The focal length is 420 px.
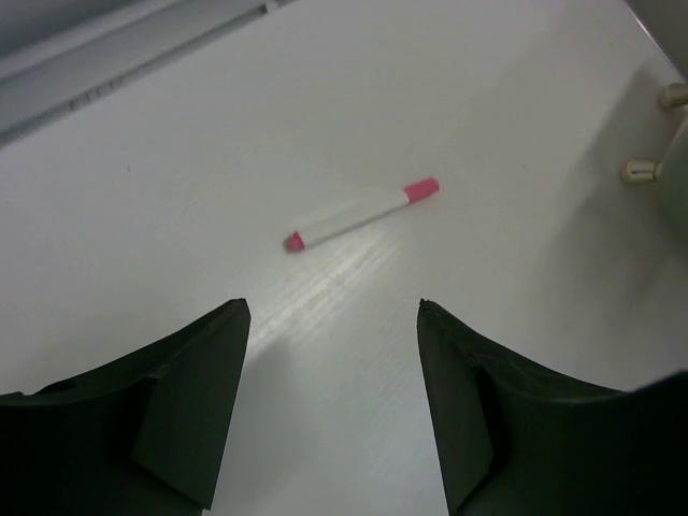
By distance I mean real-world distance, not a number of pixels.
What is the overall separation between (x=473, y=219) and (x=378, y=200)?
0.081 meters

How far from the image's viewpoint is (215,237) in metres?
0.259

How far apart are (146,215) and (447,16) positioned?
301mm

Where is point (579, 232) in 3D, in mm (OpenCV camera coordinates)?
(201, -22, 364)

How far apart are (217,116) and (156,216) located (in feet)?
0.256

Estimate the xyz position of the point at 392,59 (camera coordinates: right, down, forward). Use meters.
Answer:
(0.036, -0.158, 0.334)

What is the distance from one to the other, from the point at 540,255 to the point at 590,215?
75 millimetres

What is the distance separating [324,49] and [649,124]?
1.146 ft

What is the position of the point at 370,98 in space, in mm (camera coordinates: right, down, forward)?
(17, -121, 319)

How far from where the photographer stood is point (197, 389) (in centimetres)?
10.2

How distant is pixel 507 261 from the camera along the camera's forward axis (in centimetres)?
33.0

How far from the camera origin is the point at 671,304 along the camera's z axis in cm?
38.3

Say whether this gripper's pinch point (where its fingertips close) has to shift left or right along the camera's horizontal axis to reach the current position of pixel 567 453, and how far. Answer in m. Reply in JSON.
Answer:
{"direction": "right", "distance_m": 0.035}

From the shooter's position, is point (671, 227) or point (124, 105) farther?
point (671, 227)

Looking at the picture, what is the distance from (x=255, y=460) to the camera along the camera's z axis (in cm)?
24.0

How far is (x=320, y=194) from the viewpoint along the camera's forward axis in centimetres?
28.9

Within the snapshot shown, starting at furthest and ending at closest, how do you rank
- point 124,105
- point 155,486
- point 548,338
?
point 548,338 > point 124,105 > point 155,486

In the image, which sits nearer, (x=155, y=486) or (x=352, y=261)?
(x=155, y=486)

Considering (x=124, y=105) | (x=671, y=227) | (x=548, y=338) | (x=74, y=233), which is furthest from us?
(x=671, y=227)

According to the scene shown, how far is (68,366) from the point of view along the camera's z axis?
8.65 inches

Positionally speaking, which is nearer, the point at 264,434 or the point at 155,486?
the point at 155,486

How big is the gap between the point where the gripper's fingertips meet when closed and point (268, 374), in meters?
0.123

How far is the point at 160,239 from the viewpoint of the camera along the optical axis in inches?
9.76

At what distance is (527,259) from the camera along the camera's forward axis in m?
0.338

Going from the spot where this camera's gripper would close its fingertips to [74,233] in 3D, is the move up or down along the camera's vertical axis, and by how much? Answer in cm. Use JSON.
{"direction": "up", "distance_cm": 3.2}

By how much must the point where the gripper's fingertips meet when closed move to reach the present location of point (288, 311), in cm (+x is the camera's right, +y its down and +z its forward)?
(-3.1, 1.5, 11.6)

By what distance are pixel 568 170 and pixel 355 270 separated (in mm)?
229
